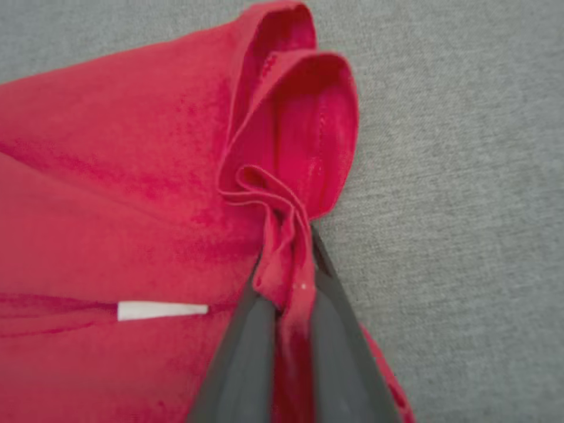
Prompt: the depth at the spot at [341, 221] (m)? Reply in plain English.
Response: 0.097 m or so.

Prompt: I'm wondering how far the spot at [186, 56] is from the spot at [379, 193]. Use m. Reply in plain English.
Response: That's roughly 0.090 m.

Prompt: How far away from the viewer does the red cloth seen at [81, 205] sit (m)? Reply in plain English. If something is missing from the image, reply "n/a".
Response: The depth is 0.095 m.

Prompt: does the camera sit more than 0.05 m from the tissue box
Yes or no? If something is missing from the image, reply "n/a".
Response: n/a

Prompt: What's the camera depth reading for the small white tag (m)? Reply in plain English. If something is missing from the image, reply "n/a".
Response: Close to 0.088 m.

